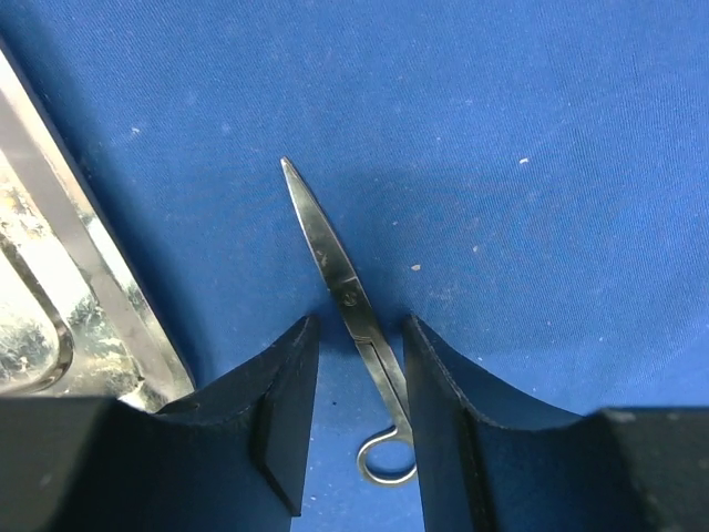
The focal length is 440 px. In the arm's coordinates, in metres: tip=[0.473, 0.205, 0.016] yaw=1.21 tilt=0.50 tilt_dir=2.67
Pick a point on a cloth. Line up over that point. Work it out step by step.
Cloth: at (511, 149)
Going straight down, the gripper lands at: (359, 325)
Error right in the image: about 0.044 m
Error up in the image: about 0.058 m
Image right, in the arm's axes = (cos(yaw), sin(yaw)) = (cos(1.21), sin(1.21)) = (0.353, 0.936)
Image up, in the arm's axes = (-sin(yaw), cos(yaw)) = (-0.936, 0.353)
Move = error right * image right + error up * image up = 0.044 * (0.353, 0.936) + 0.058 * (-0.936, 0.353) = (-0.039, 0.062) m
New position = tip + move = (0.473, 0.205) + (-0.039, 0.062) = (0.434, 0.267) m
Length of the move = sqrt((-0.039)^2 + 0.062^2) = 0.073 m
Lined up to begin with (within 0.02 m)? 0.073 >= 0.02, so no
